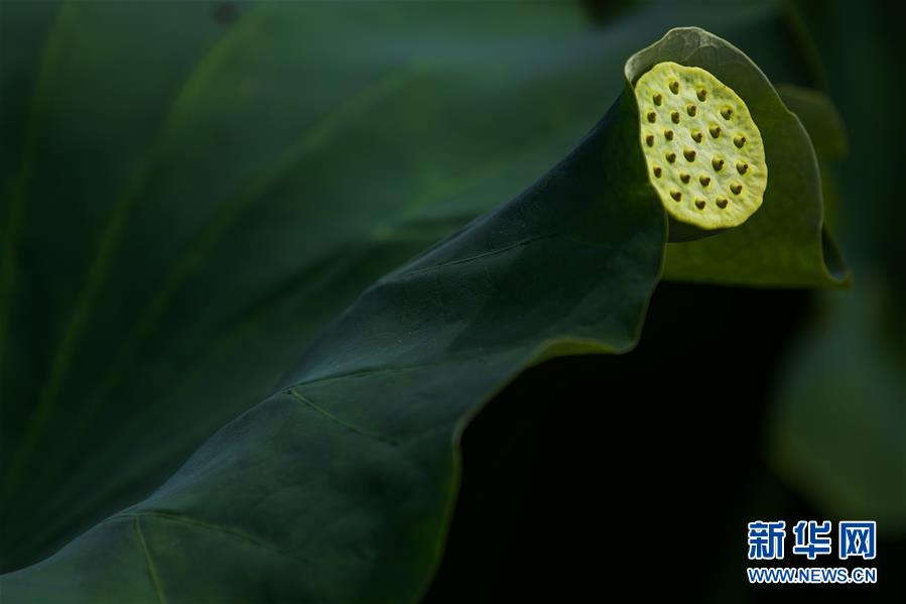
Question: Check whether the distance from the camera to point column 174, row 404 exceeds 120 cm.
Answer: no

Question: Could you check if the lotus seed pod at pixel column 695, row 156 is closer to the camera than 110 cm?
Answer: yes

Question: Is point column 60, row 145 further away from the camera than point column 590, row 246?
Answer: yes

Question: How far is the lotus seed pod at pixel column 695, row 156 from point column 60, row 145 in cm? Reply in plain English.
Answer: Somewhere around 42.8 cm.

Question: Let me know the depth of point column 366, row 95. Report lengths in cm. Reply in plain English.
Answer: It's roughly 100.1 cm from the lens.

